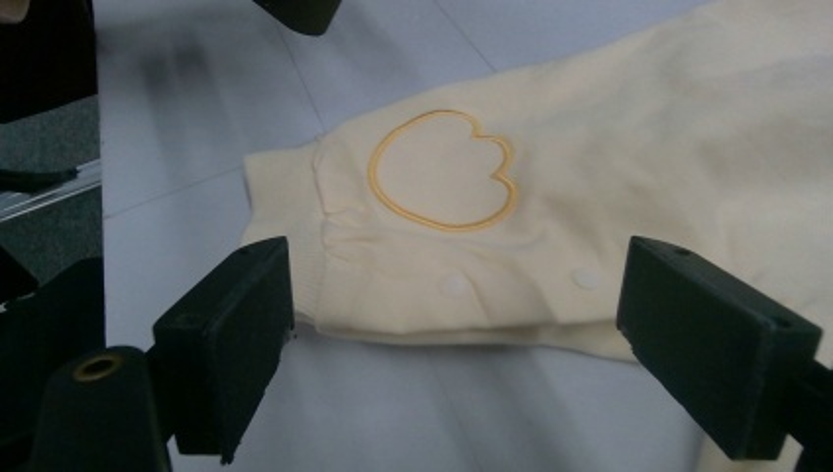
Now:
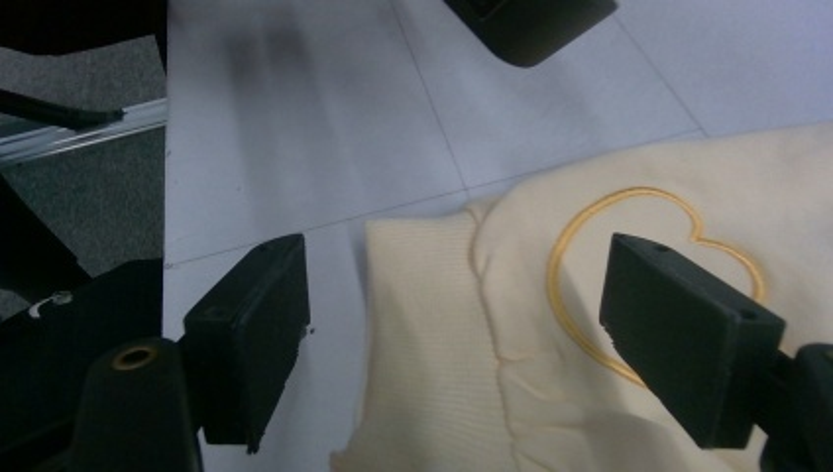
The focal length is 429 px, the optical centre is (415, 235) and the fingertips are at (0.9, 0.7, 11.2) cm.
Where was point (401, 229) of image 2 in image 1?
[267, 156]
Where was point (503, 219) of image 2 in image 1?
[336, 139]
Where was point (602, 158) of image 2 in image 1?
[410, 97]
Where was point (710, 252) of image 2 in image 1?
[481, 142]
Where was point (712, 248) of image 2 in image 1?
[484, 140]
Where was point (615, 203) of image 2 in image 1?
[420, 122]
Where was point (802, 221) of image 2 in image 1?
[541, 115]
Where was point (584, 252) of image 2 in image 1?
[396, 153]
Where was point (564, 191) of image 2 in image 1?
[383, 119]
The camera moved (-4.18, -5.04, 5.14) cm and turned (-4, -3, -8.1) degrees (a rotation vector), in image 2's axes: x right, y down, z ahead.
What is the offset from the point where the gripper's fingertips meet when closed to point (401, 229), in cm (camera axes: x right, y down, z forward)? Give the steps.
Same point in image 1: (267, 156)
Lens distortion: small
Without the rotation = (267, 156) rotated by (4, 3, 8.1) degrees = (304, 108)
Parallax in y = 108 - 229 = -121 px
Pixels from centre = 108 - 235 = -127 px
Depth = (focal length × move down - pixels from centre × move ahead) / parallax = (429 × (-5.04) - (-127) × 5.14) / (-121) = (-2162.16 - (-652.78)) / (-121) = -1509.38 / (-121) = 12.5 cm
Right of the camera = (x - centre x) × depth / focal length = (401 - 415) × 12.5 / 429 = -0.4 cm
Down from the camera = (y - centre y) × depth / focal length = (229 - 235) × 12.5 / 429 = -0.2 cm
From the fingertips = (right, down, depth) - fingertips = (-0.4, -0.2, 12.5) - (0.9, 0.7, 11.2) = (-1.3, -0.9, 1.3) cm
Between the fingers? maybe
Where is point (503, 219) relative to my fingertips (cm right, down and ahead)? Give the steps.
Same point in image 1: (336, 139)
Lens distortion: small
Without the rotation = (336, 139) rotated by (4, 3, 8.1) degrees = (374, 99)
Parallax in x = 374 - 503 = -129 px
Pixels from centre = 374 - 415 = -41 px
Depth = (focal length × move right - pixels from centre × move ahead) / parallax = (429 × (-4.18) - (-41) × 5.14) / (-129) = (-1793.22 - (-210.74)) / (-129) = -1582.48 / (-129) = 12.3 cm
Right of the camera = (x - centre x) × depth / focal length = (503 - 415) × 12.3 / 429 = 2.5 cm
Down from the camera = (y - centre y) × depth / focal length = (219 - 235) × 12.3 / 429 = -0.5 cm
From the fingertips = (right, down, depth) - fingertips = (2.5, -0.5, 12.3) - (0.9, 0.7, 11.2) = (1.6, -1.2, 1.1) cm
Between the fingers? maybe
